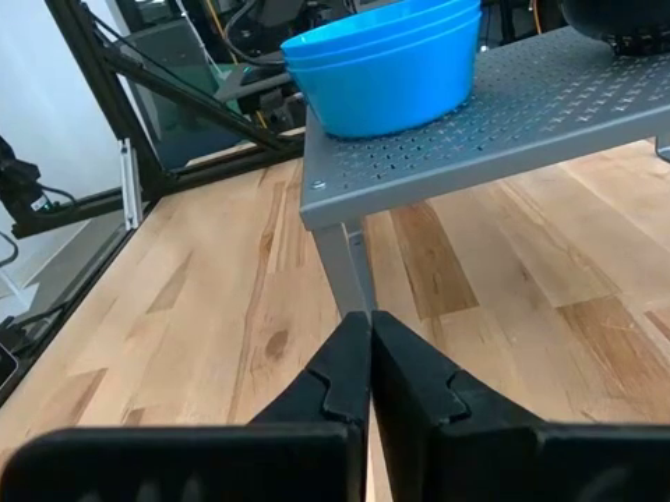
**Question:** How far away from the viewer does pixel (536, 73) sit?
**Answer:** 29.4 centimetres

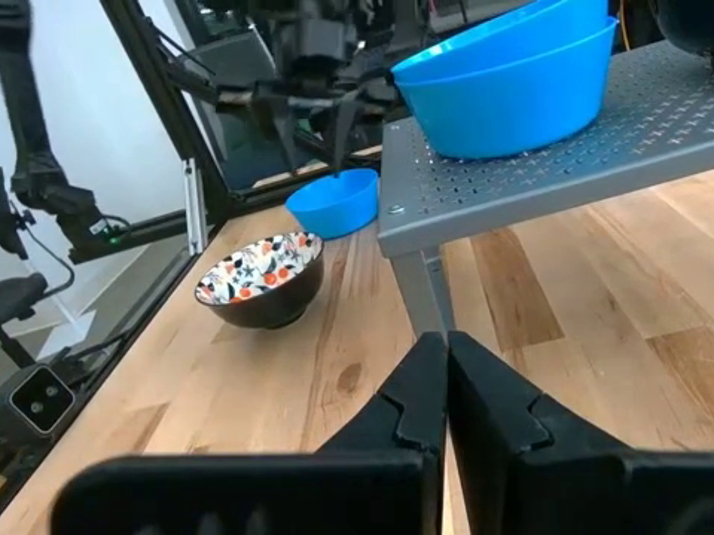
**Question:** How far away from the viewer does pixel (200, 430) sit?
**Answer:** 36.3 centimetres

